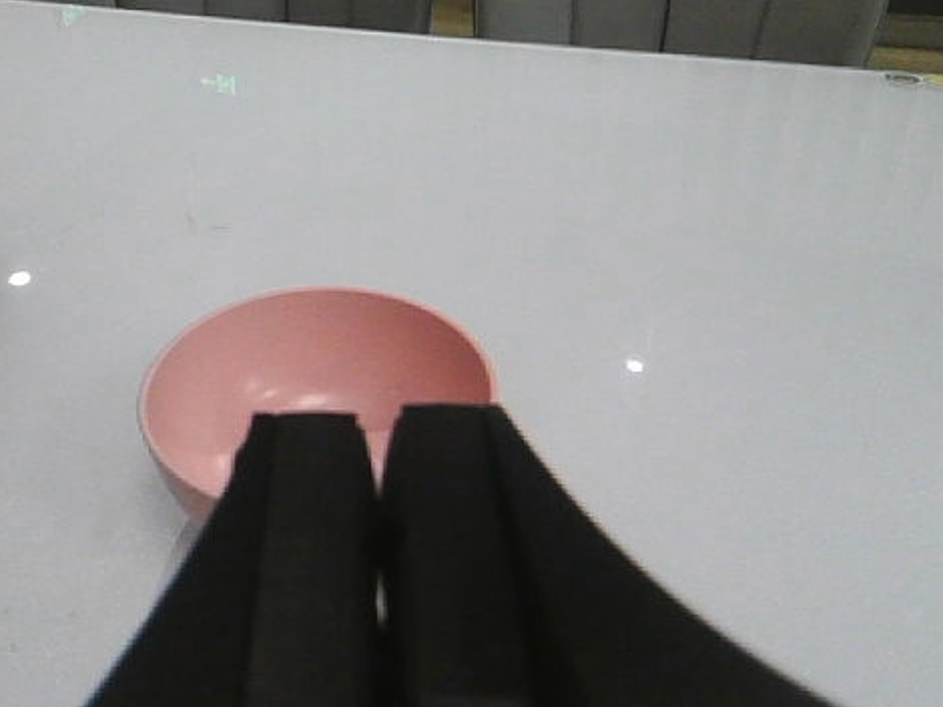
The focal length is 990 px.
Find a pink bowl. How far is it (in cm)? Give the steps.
Position in the image: (313, 348)
Edges: (144, 427), (477, 347)
Apparent size = sqrt((477 - 144)^2 + (427 - 347)^2) = 342 px
Actual size: about 13.5 cm
Depth = focal length * actual size / apparent size = 990 * 13.5 / 342 = 39.1 cm
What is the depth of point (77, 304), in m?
0.53
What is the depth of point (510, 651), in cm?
8.1
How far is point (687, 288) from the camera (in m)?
0.54
